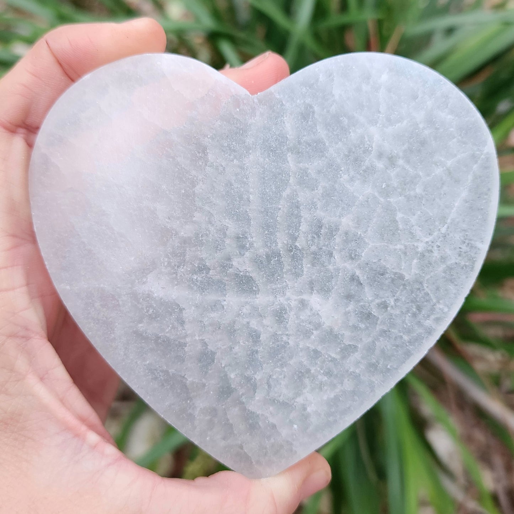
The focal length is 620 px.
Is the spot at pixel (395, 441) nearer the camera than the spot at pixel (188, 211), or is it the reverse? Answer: the spot at pixel (188, 211)
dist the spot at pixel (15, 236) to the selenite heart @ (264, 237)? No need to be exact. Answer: roughly 57 mm
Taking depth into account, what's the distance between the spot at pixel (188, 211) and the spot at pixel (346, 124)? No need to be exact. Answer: roughly 40 mm
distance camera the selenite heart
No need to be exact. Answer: roughly 136 mm
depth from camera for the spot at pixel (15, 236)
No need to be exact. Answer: roughly 141 mm
